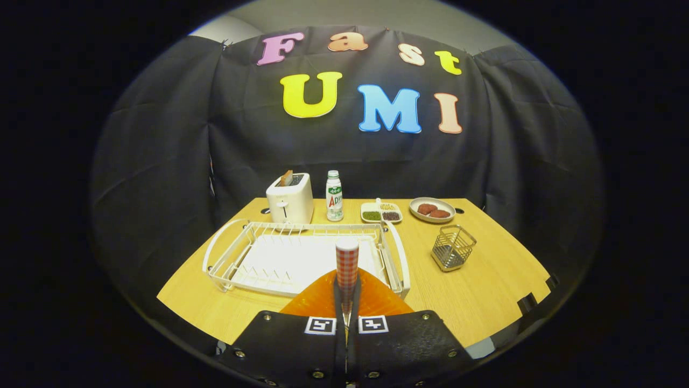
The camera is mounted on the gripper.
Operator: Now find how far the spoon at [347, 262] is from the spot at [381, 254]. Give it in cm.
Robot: ~36.6 cm
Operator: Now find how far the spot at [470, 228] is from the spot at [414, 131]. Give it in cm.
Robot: ~63.7 cm
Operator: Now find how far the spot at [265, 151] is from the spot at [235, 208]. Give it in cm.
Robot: ~43.2 cm
